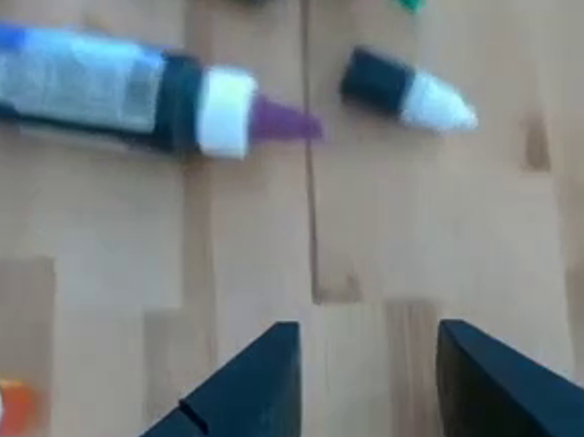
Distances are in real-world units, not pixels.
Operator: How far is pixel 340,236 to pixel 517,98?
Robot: Taking depth into account, pixel 340,236 and pixel 517,98 are 0.084 m apart.
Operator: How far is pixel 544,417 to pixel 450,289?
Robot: Taking depth into account, pixel 544,417 and pixel 450,289 are 0.156 m apart.
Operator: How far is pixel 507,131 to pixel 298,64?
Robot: Taking depth into account, pixel 507,131 and pixel 298,64 are 0.080 m apart.
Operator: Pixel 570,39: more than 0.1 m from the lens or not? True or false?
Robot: true
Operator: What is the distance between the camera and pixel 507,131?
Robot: The range from the camera to pixel 507,131 is 0.237 m.
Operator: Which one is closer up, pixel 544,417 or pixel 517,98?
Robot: Between pixel 544,417 and pixel 517,98, the lens is nearest to pixel 544,417.
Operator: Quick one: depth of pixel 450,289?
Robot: The range from the camera to pixel 450,289 is 0.224 m.
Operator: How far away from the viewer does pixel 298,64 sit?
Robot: The z-distance from the camera to pixel 298,64 is 0.245 m.
